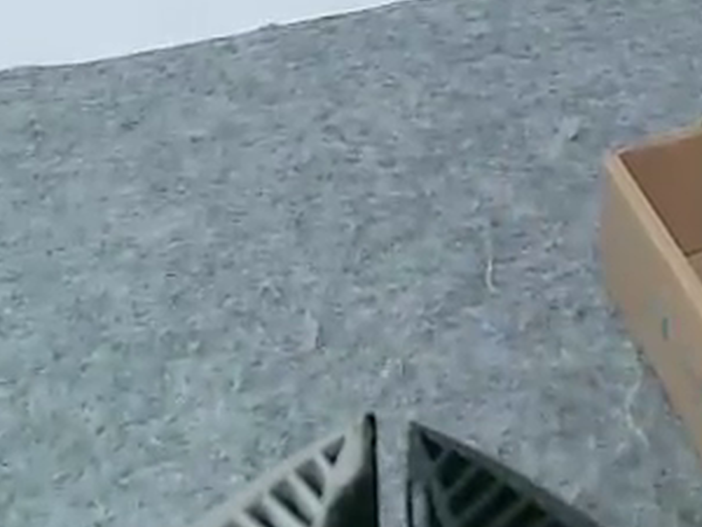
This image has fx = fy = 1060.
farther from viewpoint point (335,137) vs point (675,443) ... point (335,137)
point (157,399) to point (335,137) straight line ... 10.1 centimeters
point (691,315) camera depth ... 23.5 centimeters
